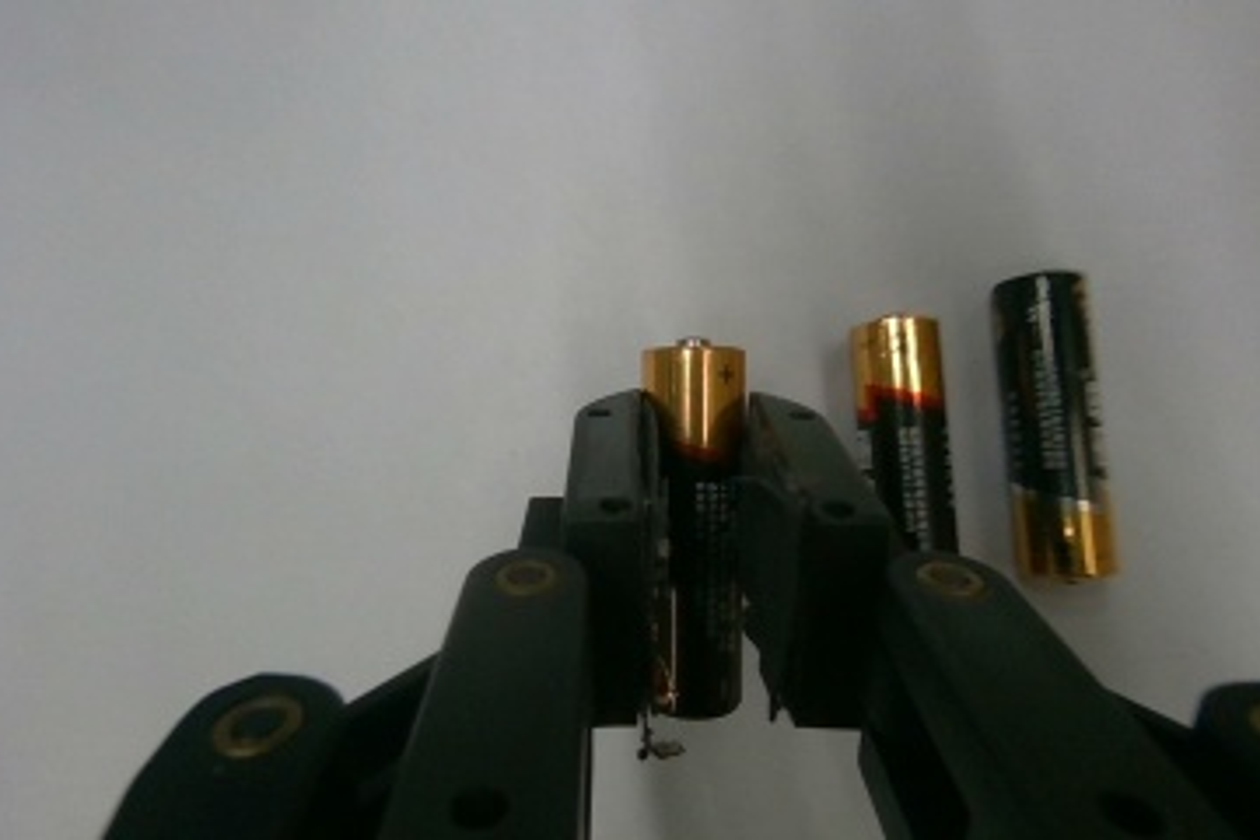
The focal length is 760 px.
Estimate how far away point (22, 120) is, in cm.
13.4
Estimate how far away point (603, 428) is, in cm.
9.0
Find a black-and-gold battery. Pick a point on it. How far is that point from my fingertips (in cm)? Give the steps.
Where the fingertips would meet: pixel (678, 463), depth ≈ 11.2 cm
Black-and-gold battery: pixel (687, 372), depth ≈ 9.2 cm
Ahead = object depth − fingertip depth = 9.2 − 11.2 = -2.0 cm
Right of the fingertips ≈ 0.0 cm
Down from the fingertips ≈ -1.2 cm
Distance = √(ahead² + right² + down²) = √((-2.0)² + 0.0² + (-1.2)²) = 2.3 cm
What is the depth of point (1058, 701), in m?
0.054
